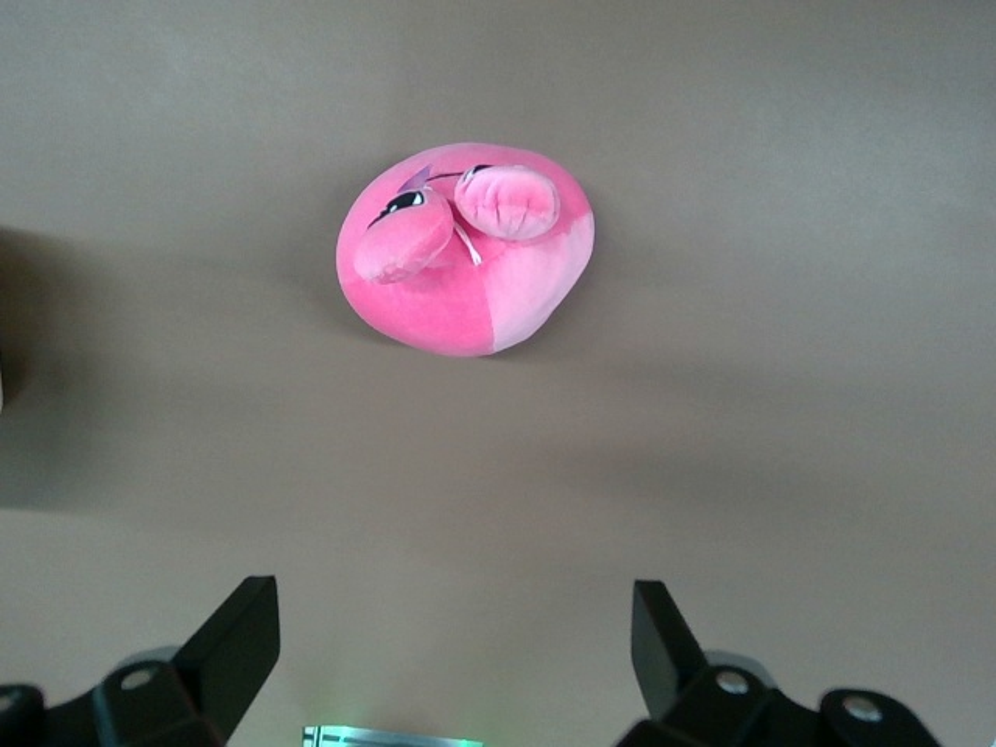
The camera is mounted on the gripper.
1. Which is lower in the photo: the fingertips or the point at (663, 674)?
In the photo, the point at (663, 674) appears lower than the fingertips.
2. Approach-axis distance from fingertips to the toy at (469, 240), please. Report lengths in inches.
Close to 7.7 inches.
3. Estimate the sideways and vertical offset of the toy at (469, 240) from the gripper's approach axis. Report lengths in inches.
It's 0.2 inches left and 4.5 inches up in the gripper's frame.
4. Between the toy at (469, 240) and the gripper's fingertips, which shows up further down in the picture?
In the picture, the gripper's fingertips appear further down.
